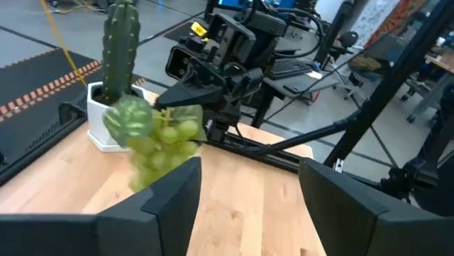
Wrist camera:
<question>sideways offset the cactus @ column 122, row 25 vs gripper</question>
<answer>Looks like 8 inches to the left.</answer>
